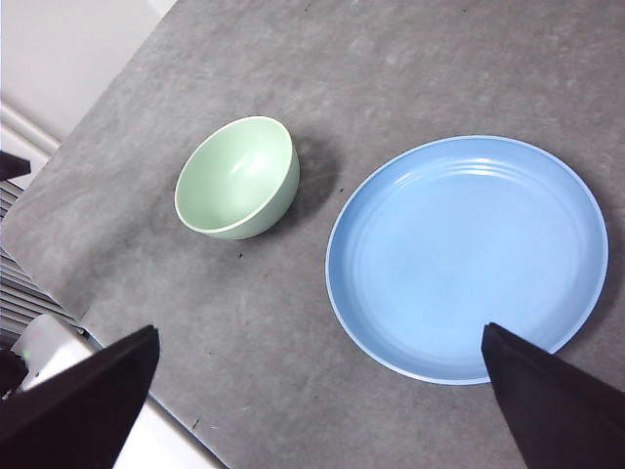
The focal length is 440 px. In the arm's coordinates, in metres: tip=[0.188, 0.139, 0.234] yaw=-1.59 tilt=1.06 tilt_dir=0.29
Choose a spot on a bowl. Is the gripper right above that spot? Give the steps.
Bowl: pixel (239, 176)
Going straight down, the gripper lands at: (477, 454)
Error right in the image ≈ -0.197 m
Error up in the image ≈ 0.286 m
Image right, in the arm's axes = (cos(yaw), sin(yaw)) = (cos(-1.59), sin(-1.59)) = (-0.019, -1.000)
Image up, in the arm's axes = (-sin(yaw), cos(yaw)) = (1.000, -0.019)
Move = error right × image right + error up × image up = -0.197 × (-0.019, -1.000) + 0.286 × (1.000, -0.019) = (0.290, 0.192) m
Target = tip + move = (0.188, 0.139) + (0.290, 0.192) = (0.478, 0.331) m
Distance to move = √(0.290² + 0.192²) = 0.348 m
Lined up (within 0.02 m)? 0.348 ≥ 0.02, so no
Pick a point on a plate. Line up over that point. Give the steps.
Plate: pixel (468, 256)
Going straight down, the gripper lands at: (477, 454)
Error right in the image ≈ 0.021 m (measured parallel to the ground, though from here the point appears left of the landing spot)
Error up in the image ≈ 0.134 m
Image right, in the arm's axes = (cos(yaw), sin(yaw)) = (cos(-1.59), sin(-1.59)) = (-0.019, -1.000)
Image up, in the arm's axes = (-sin(yaw), cos(yaw)) = (1.000, -0.019)
Move = error right × image right + error up × image up = 0.021 × (-0.019, -1.000) + 0.134 × (1.000, -0.019) = (0.134, -0.024) m
Target = tip + move = (0.188, 0.139) + (0.134, -0.024) = (0.322, 0.115) m
Distance to move = √(0.134² + (-0.024)²) = 0.136 m
Lined up before moving (within 0.02 m)? 0.136 ≥ 0.02, so no
